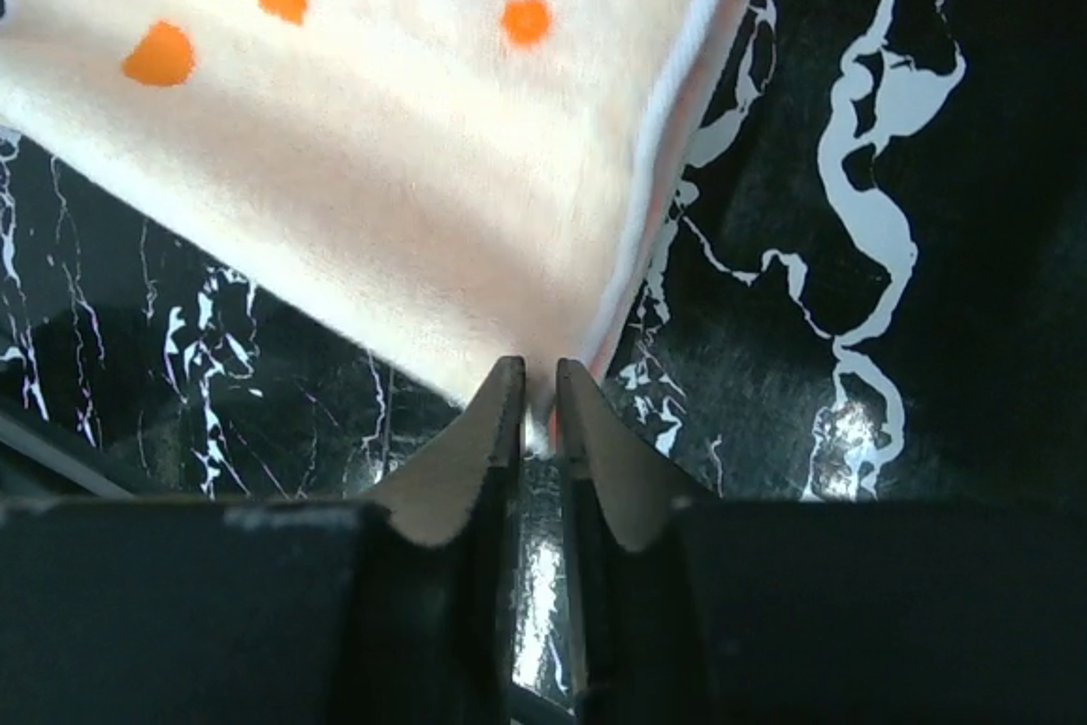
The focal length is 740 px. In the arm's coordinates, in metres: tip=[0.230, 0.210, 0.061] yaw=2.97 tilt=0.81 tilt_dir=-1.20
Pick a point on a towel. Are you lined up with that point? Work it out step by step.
Towel: pixel (400, 70)
Going straight down, the gripper lands at: (552, 369)
Error right in the image ≈ -0.053 m
Error up in the image ≈ 0.064 m
Image right, in the arm's axes = (cos(yaw), sin(yaw)) = (cos(2.97), sin(2.97)) = (-0.985, 0.171)
Image up, in the arm's axes = (-sin(yaw), cos(yaw)) = (-0.171, -0.985)
Move = error right · image right + error up · image up = -0.053 · (-0.985, 0.171) + 0.064 · (-0.171, -0.985) = (0.041, -0.072) m
New position = tip + move = (0.230, 0.210) + (0.041, -0.072) = (0.271, 0.138) m
Length of the move = √(0.041² + (-0.072)²) = 0.083 m
Lined up (within 0.02 m)? 0.083 ≥ 0.02, so no
